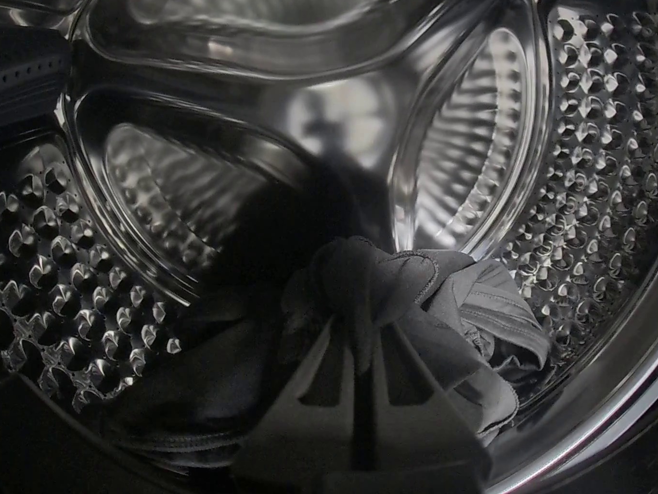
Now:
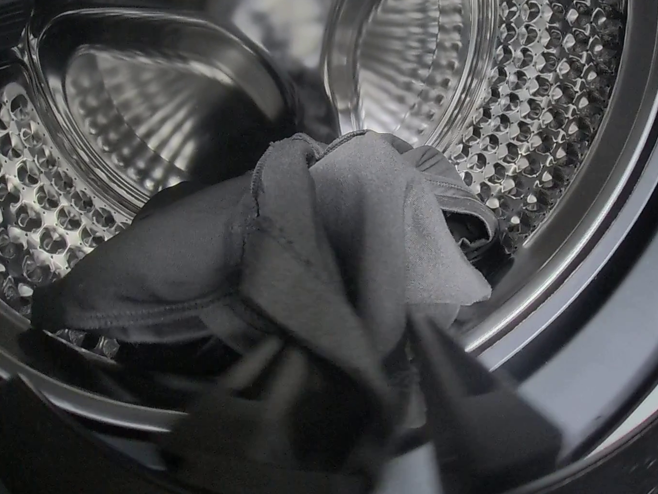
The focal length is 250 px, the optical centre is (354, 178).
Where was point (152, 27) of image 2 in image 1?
[198, 119]
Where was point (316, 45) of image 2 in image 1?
[375, 154]
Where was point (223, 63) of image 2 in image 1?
[274, 166]
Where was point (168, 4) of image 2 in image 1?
[216, 95]
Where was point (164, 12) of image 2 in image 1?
[211, 105]
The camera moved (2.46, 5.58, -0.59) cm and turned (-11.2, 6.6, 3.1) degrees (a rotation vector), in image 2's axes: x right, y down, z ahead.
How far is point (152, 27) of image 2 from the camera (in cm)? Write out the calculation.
In image 1: (198, 119)
Lens distortion: too large to triangulate
Estimated depth ≈ 15.3 cm
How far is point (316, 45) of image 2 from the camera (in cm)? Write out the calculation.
In image 1: (375, 154)
Lens distortion: too large to triangulate
Estimated depth ≈ 19.8 cm
